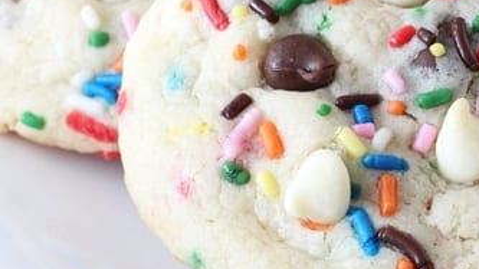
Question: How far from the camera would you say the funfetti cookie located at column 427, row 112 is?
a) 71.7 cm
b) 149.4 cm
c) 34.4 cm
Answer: c

